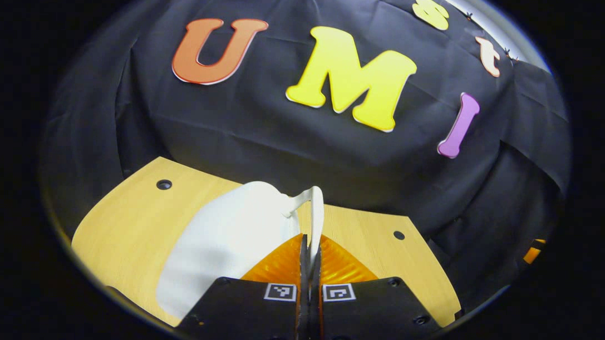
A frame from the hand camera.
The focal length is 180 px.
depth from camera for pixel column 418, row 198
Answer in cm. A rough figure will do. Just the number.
60
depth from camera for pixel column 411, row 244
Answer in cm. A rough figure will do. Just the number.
48
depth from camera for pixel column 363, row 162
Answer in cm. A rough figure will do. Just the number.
53
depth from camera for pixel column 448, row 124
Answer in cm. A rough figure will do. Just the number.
45
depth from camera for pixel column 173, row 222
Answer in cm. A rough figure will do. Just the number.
33
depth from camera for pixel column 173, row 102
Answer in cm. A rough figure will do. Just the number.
42
